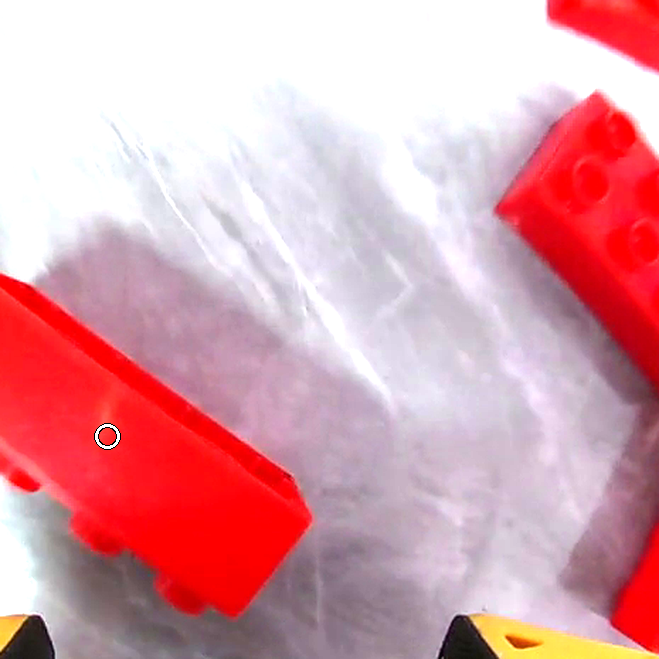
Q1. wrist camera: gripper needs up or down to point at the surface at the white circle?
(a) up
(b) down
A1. a

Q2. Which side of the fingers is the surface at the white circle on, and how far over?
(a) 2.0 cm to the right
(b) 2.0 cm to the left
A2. b

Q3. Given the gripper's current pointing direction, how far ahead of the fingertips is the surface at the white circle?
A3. 0.8 cm.

